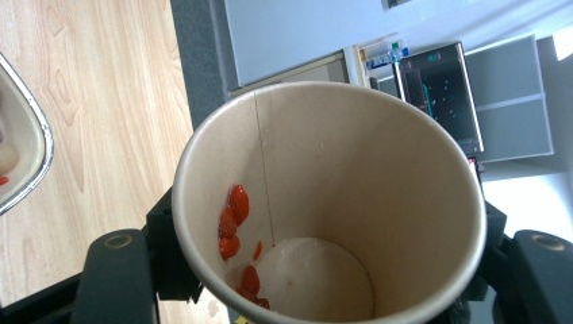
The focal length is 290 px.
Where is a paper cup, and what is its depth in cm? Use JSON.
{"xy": [349, 168], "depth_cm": 11.9}
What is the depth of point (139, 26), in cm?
42.0
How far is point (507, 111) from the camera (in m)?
1.708
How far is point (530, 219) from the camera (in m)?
2.477
